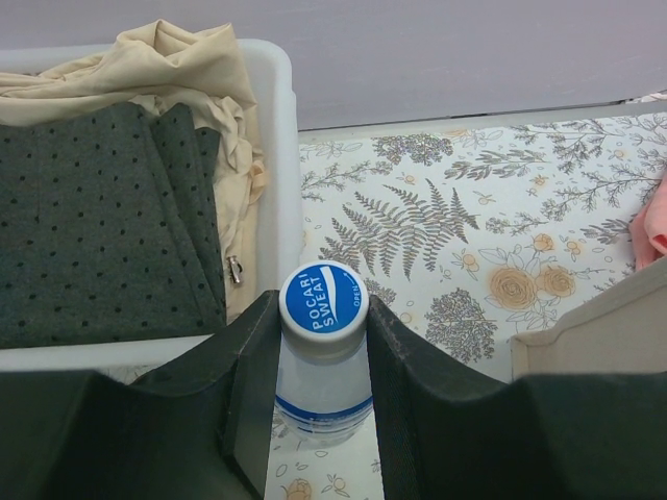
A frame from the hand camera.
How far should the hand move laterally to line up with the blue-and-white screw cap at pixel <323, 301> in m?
Right 0.001 m.

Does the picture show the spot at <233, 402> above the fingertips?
No.

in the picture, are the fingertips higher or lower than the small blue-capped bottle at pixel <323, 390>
Higher.

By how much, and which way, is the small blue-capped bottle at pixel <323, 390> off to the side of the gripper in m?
Right 0.001 m.

